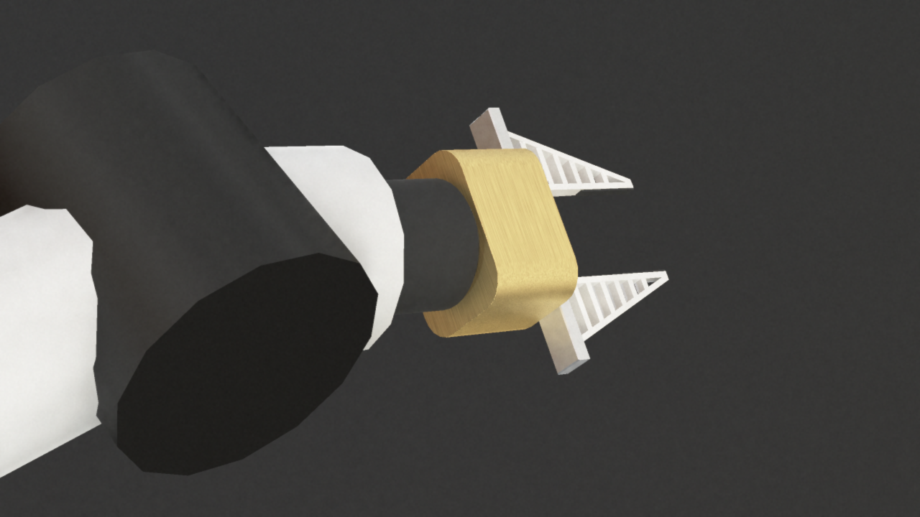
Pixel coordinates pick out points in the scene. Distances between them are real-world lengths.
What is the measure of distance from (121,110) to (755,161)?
133.7 cm

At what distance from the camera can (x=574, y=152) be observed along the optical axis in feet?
6.139

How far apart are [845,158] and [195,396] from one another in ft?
4.510

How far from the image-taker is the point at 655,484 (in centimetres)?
164.0

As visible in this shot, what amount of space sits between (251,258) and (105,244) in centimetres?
4.8

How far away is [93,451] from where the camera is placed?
1.680m

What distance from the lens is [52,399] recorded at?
55.5 centimetres

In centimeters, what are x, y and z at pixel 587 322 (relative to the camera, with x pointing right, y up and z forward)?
(4.9, -2.5, 70.0)

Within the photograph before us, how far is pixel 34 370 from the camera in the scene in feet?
1.799

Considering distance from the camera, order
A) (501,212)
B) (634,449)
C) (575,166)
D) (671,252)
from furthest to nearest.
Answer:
(671,252) > (634,449) > (575,166) > (501,212)

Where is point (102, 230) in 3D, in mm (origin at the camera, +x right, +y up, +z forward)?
(-111, 9, 563)

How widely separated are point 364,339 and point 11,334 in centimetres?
12.2

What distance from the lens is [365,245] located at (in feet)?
2.010

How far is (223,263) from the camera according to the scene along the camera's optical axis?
1.796ft

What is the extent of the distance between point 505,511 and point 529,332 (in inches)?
7.68

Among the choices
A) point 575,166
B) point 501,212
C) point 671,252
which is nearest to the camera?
point 501,212

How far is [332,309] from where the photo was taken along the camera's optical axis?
0.587 m

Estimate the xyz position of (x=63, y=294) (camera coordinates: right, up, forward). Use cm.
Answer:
(-12.1, -1.1, 55.4)

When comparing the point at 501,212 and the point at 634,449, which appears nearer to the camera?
the point at 501,212

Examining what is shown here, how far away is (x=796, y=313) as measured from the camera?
1.744 m

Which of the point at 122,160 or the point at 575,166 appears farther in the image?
the point at 575,166

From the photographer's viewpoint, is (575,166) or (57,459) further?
(57,459)

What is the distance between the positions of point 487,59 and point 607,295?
49.62 inches
